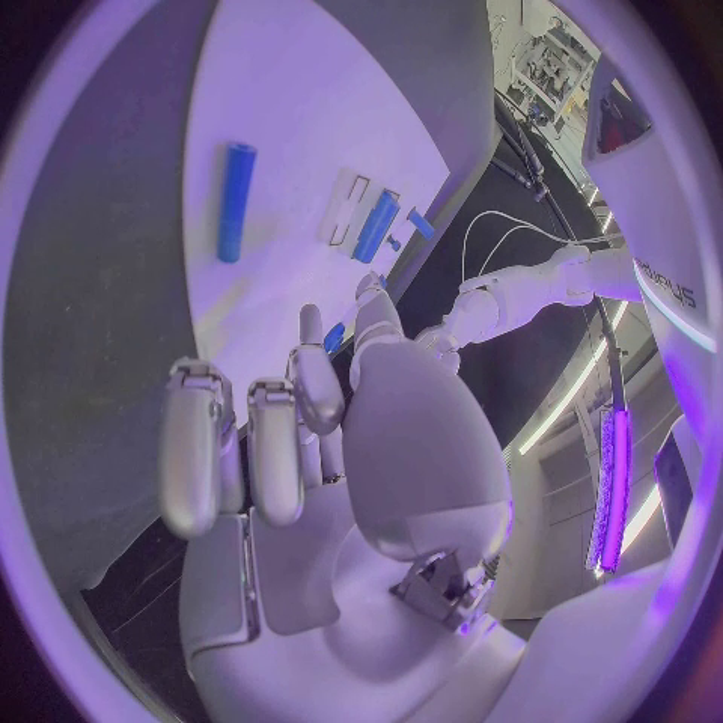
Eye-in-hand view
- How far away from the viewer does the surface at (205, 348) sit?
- 14.2 cm.
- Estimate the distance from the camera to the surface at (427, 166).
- 22.3 cm.
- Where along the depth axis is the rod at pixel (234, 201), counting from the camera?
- 7.7 cm.
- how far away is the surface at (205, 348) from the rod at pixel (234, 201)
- 10.7 cm.
